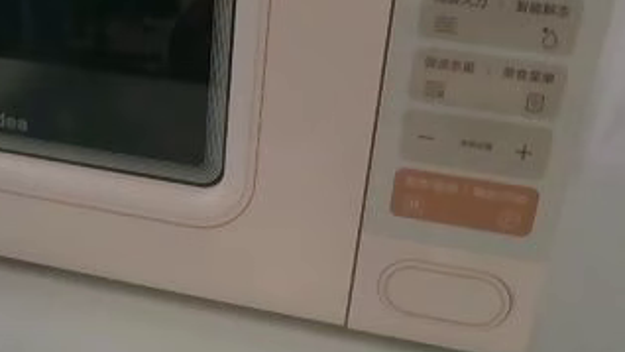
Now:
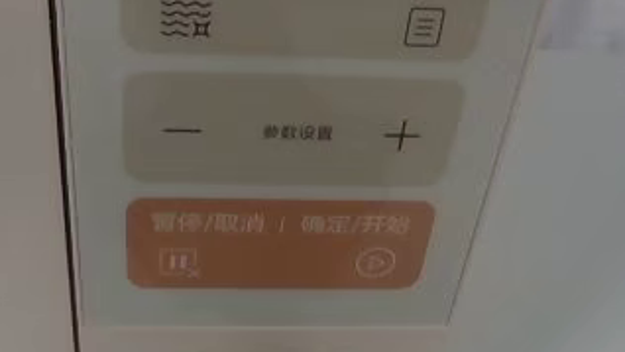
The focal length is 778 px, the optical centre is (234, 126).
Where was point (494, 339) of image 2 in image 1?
out of view
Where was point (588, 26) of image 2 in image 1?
out of view
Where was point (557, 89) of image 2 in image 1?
out of view
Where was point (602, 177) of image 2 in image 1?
out of view
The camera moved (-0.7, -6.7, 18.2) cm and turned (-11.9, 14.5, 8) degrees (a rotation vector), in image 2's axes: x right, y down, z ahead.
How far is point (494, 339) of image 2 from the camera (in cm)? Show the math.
In image 1: out of view, so can't triangulate
Estimated depth ≈ 28.0 cm
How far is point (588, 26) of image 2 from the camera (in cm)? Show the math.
In image 1: out of view, so can't triangulate
Estimated depth ≈ 52.9 cm
